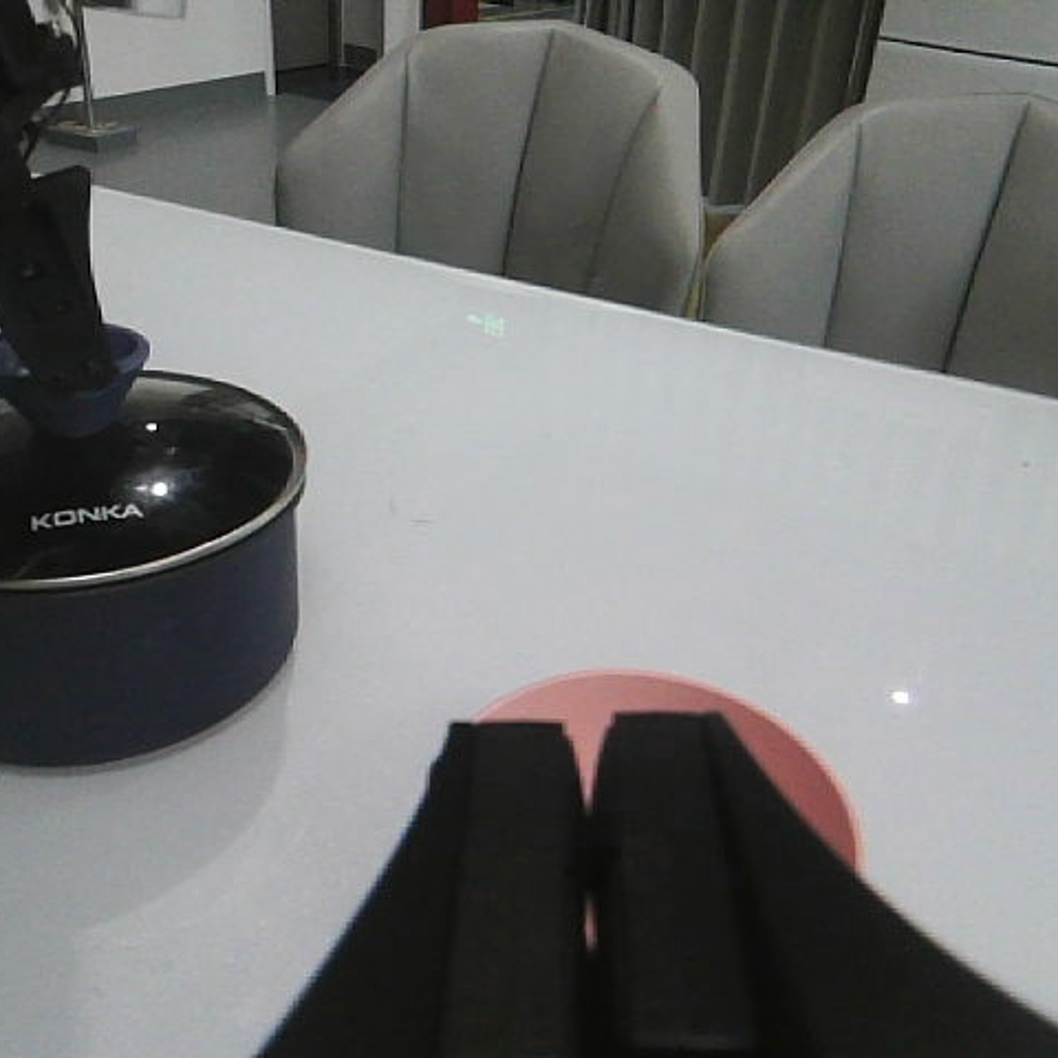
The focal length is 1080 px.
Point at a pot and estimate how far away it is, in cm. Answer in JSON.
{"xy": [80, 600], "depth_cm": 36.3}
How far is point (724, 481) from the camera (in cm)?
65.8
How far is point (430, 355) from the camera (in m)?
0.787
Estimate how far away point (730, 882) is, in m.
0.085
